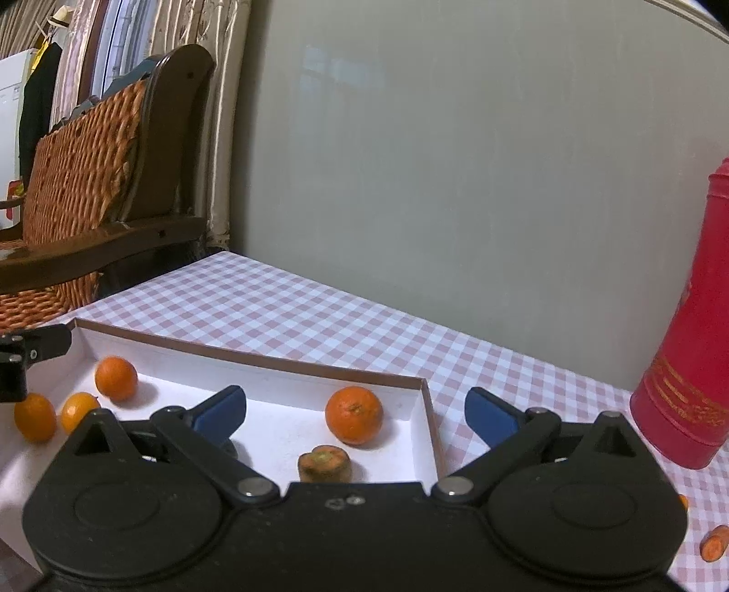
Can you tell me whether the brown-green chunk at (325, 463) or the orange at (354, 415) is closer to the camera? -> The brown-green chunk
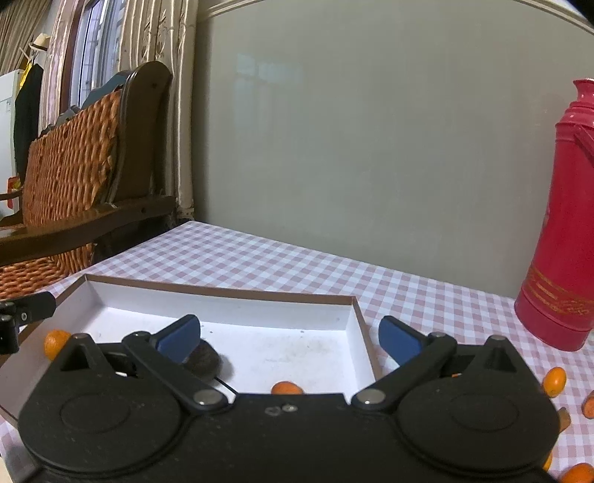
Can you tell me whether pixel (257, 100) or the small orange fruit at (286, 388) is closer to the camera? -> The small orange fruit at (286, 388)
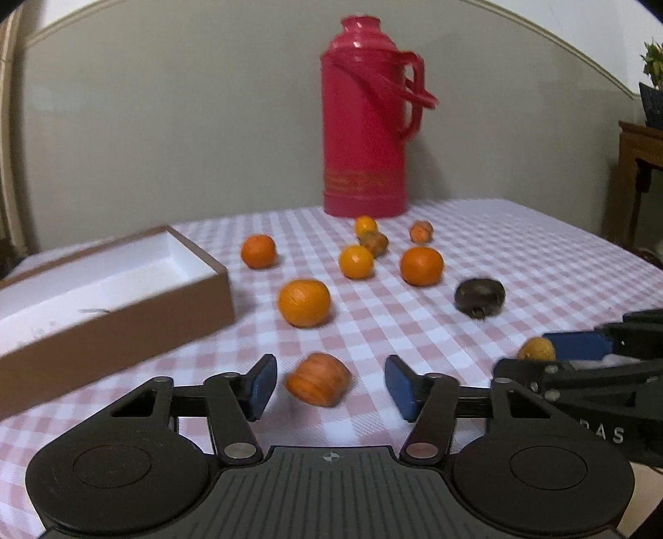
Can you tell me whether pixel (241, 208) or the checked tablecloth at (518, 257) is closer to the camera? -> The checked tablecloth at (518, 257)
